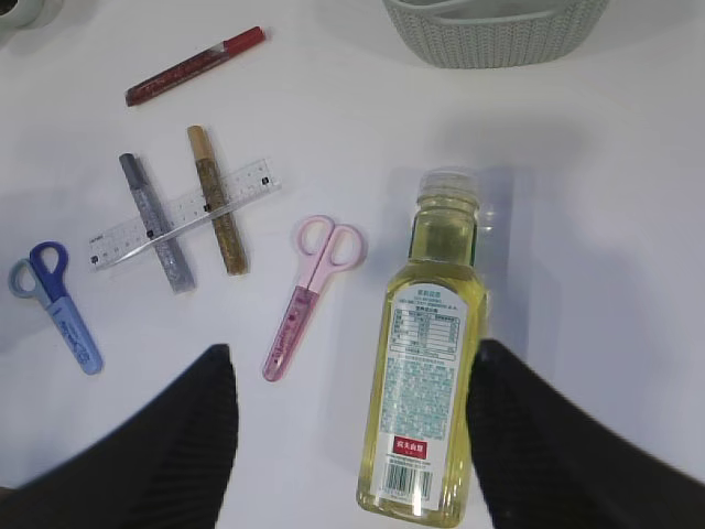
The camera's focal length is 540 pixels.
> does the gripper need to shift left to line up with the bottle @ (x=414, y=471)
no
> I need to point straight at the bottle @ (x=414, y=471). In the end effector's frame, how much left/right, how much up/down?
right by 1.4 inches, down by 6.1 inches
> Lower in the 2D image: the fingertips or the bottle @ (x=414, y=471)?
the bottle @ (x=414, y=471)
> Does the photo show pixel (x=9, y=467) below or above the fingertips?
below
